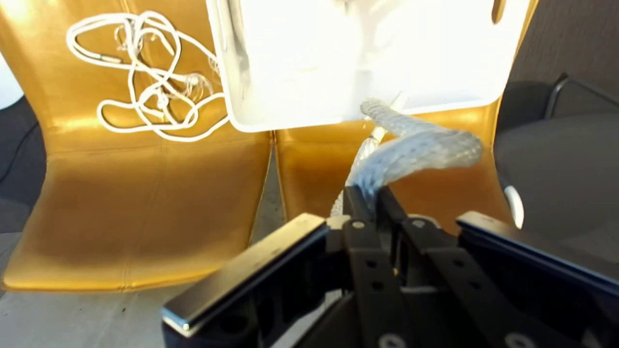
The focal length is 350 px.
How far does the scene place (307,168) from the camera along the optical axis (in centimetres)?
64.8

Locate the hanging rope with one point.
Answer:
[425,150]

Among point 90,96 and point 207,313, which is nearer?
point 207,313

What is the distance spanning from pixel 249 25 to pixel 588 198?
109.7cm

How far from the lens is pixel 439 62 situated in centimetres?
61.7

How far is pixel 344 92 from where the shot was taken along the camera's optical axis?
22.63 inches

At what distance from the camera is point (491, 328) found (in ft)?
0.238

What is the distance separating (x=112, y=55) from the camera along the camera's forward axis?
23.35 inches

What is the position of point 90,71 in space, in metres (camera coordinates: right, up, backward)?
(-0.372, 0.175, -0.605)

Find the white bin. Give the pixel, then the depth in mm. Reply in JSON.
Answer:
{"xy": [299, 96], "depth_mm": 574}

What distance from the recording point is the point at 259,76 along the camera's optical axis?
599mm

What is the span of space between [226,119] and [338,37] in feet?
0.799

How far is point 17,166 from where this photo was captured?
1.499 m

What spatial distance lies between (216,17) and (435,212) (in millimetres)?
439

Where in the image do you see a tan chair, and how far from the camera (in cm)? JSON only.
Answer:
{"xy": [144, 208], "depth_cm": 59.2}

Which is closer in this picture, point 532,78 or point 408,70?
point 408,70

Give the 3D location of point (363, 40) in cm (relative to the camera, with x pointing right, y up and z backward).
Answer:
(9.1, 22.1, -58.5)

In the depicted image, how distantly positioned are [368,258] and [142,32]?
24.04 inches

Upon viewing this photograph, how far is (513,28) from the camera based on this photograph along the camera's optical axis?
45.7cm

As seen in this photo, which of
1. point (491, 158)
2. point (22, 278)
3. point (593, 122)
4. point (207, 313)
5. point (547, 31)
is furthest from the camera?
point (547, 31)
